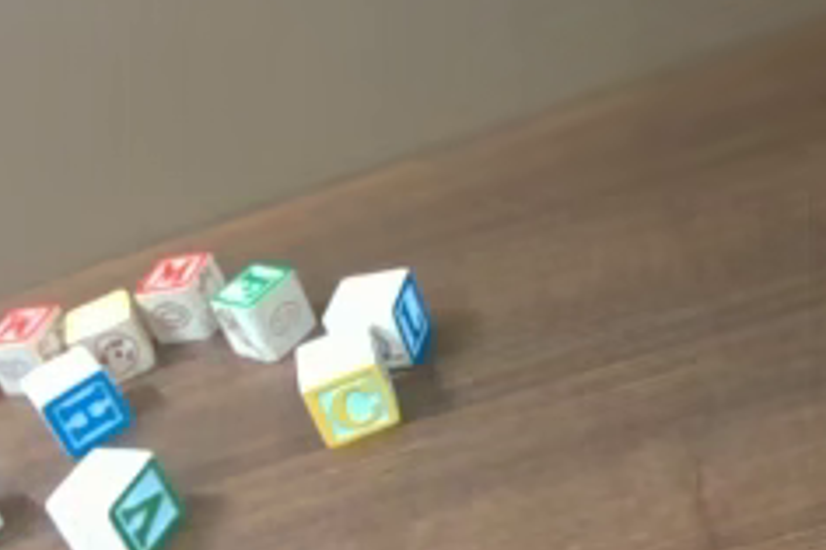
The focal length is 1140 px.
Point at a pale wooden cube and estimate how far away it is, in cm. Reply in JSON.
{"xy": [110, 506], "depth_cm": 39.3}
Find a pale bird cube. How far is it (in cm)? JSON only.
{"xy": [19, 345], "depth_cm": 53.0}
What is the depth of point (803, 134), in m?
0.521
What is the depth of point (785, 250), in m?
0.447
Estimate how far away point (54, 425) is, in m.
0.473
